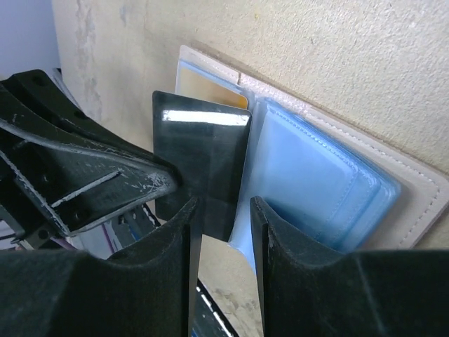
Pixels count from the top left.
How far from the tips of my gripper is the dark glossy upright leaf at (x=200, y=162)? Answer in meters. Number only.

0.026

